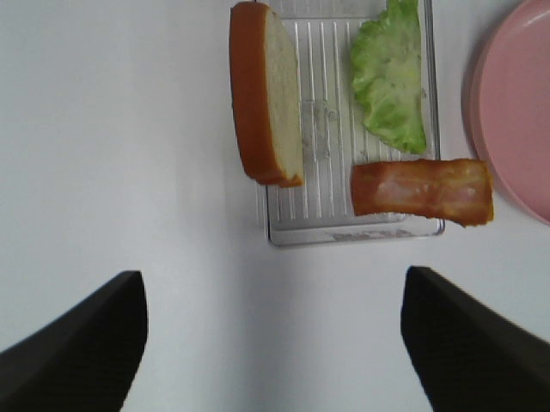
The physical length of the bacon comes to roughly 10.6 cm.
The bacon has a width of 4.3 cm.
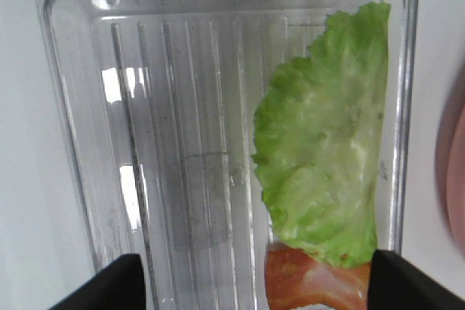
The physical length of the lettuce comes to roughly 9.4 cm.
